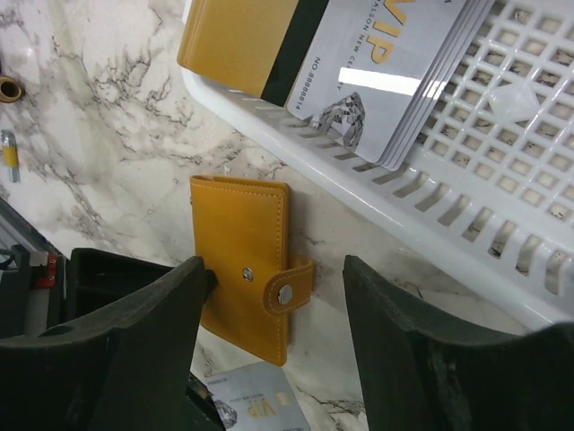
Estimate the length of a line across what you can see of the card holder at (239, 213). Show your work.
Physical size ≈ 10.6 cm
Edges: (248, 180), (262, 358)
Size in the image = √((262 - 248)² + (358 - 180)²) = 179 px
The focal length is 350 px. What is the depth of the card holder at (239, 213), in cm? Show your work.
Distance = focal length × physical size / size in the image = 350 × 10.6 / 179 = 20.7 cm
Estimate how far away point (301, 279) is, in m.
0.186
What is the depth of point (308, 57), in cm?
16.1
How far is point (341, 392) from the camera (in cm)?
20.1
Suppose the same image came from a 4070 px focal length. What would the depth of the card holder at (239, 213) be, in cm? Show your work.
Distance = focal length × physical size / size in the image = 4070 × 10.6 / 179 = 241.0 cm
